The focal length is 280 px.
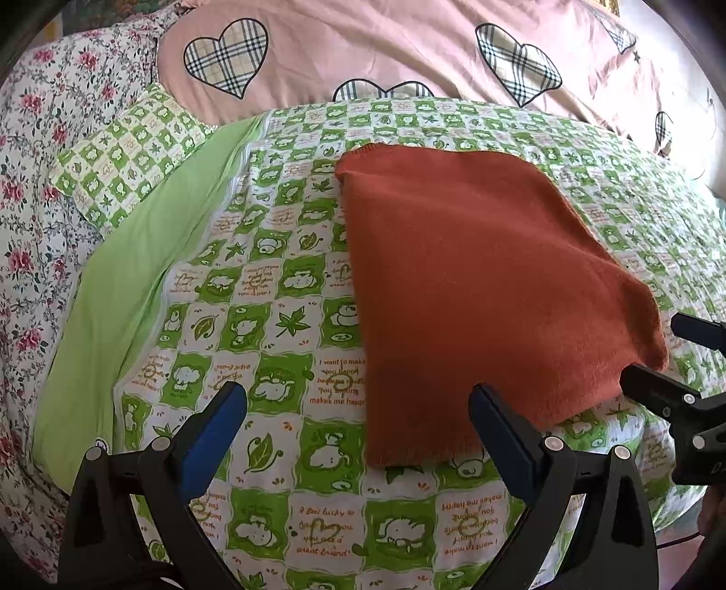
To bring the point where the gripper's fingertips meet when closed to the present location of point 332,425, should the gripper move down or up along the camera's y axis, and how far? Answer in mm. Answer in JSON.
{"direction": "down", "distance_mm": 37}

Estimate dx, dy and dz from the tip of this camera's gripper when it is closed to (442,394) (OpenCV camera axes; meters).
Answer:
(0.044, 0.011, 0.003)

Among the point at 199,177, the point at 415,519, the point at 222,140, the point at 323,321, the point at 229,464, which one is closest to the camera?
the point at 415,519

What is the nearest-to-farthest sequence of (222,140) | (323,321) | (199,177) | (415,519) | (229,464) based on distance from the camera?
(415,519), (229,464), (323,321), (199,177), (222,140)

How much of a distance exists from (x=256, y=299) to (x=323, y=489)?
15.9 cm

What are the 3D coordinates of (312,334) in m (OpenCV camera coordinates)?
(-0.032, 0.021, 0.199)

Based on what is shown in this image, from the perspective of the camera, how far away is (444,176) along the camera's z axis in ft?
0.846

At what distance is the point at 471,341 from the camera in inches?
5.65

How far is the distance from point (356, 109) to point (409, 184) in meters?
0.306

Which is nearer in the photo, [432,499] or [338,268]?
[432,499]

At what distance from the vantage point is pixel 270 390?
173 mm

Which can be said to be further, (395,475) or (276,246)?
(276,246)

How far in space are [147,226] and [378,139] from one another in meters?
0.382

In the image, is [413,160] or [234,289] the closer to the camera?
[234,289]

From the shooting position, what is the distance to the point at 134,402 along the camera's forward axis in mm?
159

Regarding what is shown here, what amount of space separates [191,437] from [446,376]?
0.119 metres

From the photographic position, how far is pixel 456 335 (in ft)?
0.480

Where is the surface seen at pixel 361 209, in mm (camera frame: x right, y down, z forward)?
(3, -77, 218)

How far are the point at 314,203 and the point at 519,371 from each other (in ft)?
0.881

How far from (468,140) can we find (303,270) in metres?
0.327

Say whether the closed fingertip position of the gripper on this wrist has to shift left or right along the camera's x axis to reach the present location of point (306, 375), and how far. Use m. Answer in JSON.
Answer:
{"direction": "left", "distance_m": 0.034}

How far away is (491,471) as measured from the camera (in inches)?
4.91

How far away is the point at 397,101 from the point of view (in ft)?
1.382

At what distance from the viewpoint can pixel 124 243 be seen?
316mm

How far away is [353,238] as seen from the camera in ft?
0.674

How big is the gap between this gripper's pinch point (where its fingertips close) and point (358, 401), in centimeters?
4.1

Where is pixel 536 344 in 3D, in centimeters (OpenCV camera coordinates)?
(10.4, 2.3, 13.8)
